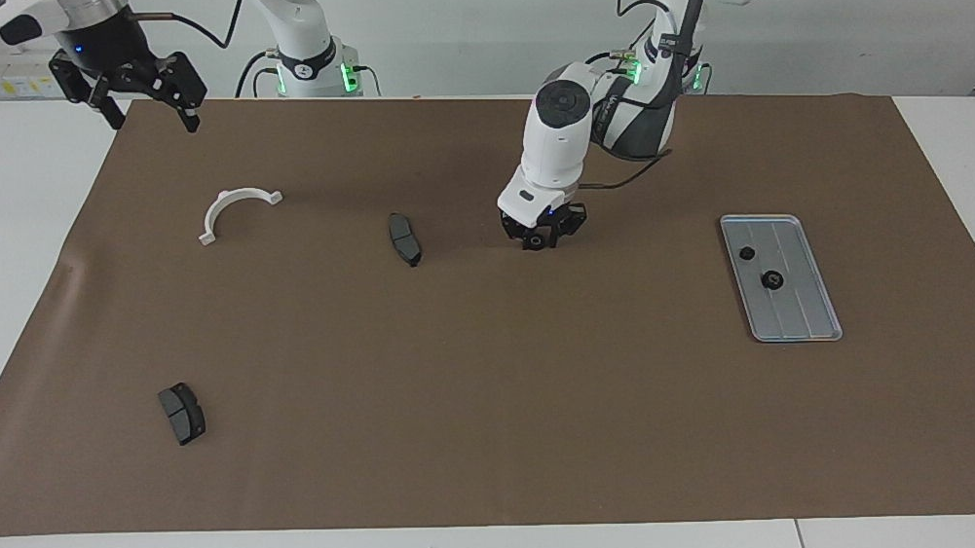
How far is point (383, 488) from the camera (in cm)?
80.4
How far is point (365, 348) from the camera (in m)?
0.918
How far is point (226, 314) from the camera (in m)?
0.947
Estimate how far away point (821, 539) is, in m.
0.777
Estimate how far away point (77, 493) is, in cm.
79.2
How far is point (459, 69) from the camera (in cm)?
200.3
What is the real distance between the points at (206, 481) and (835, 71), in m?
2.182
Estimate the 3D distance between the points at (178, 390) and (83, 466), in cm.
14.2
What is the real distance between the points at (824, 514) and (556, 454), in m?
0.360
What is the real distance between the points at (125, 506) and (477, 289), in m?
0.561
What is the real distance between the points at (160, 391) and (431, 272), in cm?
43.3
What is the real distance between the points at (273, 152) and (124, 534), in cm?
65.4
